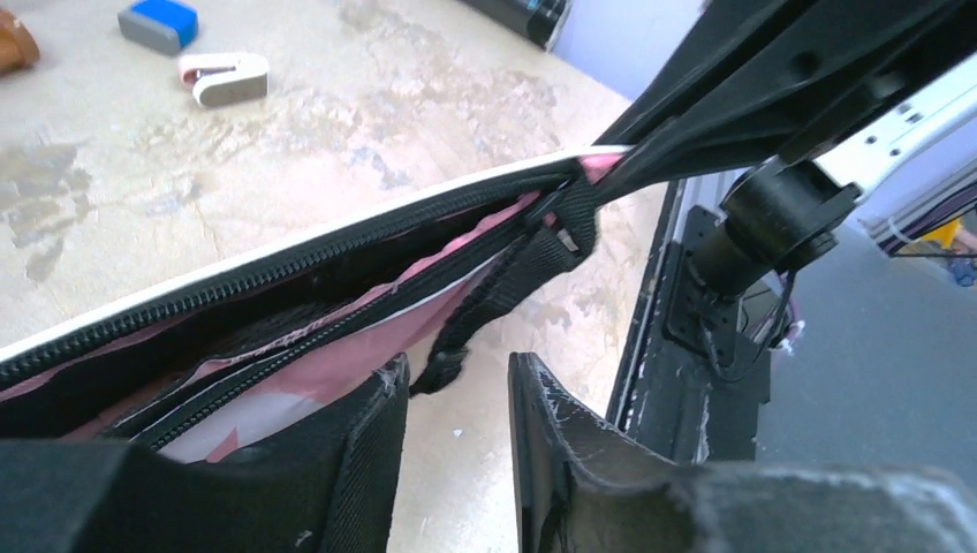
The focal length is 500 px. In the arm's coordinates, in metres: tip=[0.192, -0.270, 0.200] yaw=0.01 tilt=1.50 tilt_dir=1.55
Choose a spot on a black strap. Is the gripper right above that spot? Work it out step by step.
Black strap: pixel (495, 288)
Spot straight below the gripper: (384, 511)
Error right in the picture ≈ 0.003 m
Error up in the picture ≈ 0.018 m
Picture right, in the arm's axes = (cos(yaw), sin(yaw)) = (cos(0.01), sin(0.01)) = (1.000, 0.010)
Picture up, in the arm's axes = (-sin(yaw), cos(yaw)) = (-0.010, 1.000)
Move = error right · picture right + error up · picture up = 0.003 · (1.000, 0.010) + 0.018 · (-0.010, 1.000) = (0.003, 0.018) m
Target = tip + move = (0.192, -0.270) + (0.003, 0.018) = (0.195, -0.252) m
Length of the move = √(0.003² + 0.018²) = 0.018 m
Lined up (within 0.02 m)? 0.018 < 0.02, so yes
